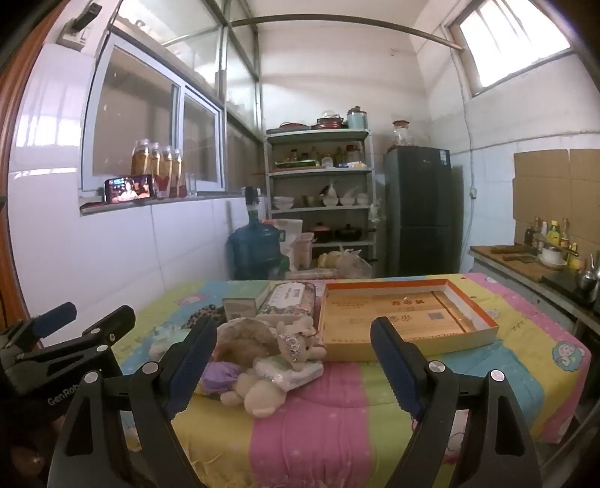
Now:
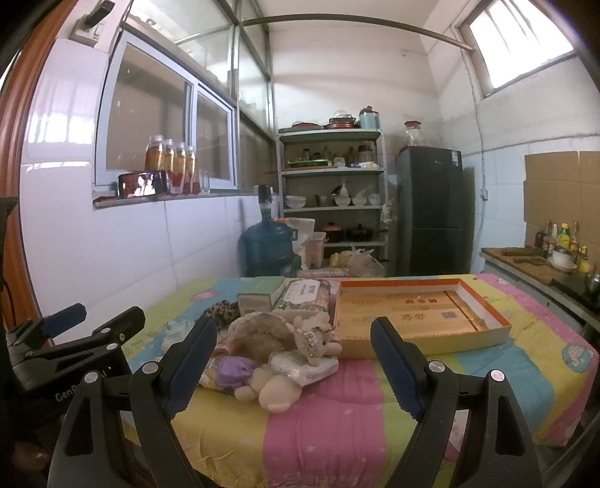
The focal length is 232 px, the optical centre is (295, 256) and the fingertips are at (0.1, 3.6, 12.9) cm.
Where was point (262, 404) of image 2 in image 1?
[247, 409]
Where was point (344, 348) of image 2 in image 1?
[328, 352]
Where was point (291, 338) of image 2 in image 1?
[275, 343]
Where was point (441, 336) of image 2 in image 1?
[428, 338]
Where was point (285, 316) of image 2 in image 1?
[269, 320]
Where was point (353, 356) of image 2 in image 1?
[338, 359]
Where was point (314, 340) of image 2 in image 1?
[297, 346]
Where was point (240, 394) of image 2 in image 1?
[225, 399]
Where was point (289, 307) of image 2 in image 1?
[274, 312]
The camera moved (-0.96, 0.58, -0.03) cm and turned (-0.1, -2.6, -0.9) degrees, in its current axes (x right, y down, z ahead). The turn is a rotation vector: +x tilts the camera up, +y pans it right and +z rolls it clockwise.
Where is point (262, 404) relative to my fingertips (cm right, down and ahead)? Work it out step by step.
Same point in image 1: (247, 409)
Lens distortion: too large to triangulate
Depth ≈ 20.3 cm
Right of the camera ≈ -3.4 cm
Down from the camera ≈ 15.3 cm
From the fingertips = (right, down, depth) - fingertips = (-3.4, 15.3, 20.3) - (0.1, 3.6, 12.9) = (-3.5, 11.7, 7.4) cm
Is that point where the fingertips would close? no
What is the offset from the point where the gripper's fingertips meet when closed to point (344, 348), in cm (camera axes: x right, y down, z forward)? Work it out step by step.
Same point in image 1: (328, 352)
Lens distortion: small
Corrected for the turn = (328, 352) rotated by (0.1, 2.6, 0.9) degrees = (337, 353)
Parallax in x = 337 - 344 = -7 px, too small to triangulate
Depth ≈ 29.4 cm
Right of the camera ≈ 6.7 cm
Down from the camera ≈ 12.6 cm
From the fingertips = (right, down, depth) - fingertips = (6.7, 12.6, 29.4) - (0.1, 3.6, 12.9) = (6.6, 9.0, 16.5) cm
Is that point where the fingertips would close? no
